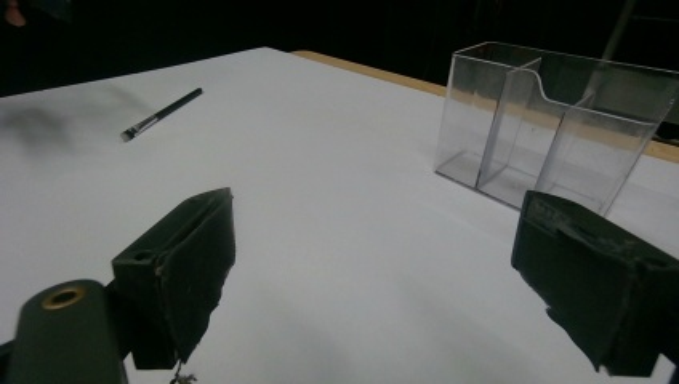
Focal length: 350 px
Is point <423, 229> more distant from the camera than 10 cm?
Yes

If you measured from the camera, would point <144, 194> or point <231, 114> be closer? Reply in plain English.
Point <144, 194> is the nearer one.

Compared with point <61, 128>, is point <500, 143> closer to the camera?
Yes

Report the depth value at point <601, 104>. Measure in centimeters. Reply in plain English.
It's 24.2 cm away.

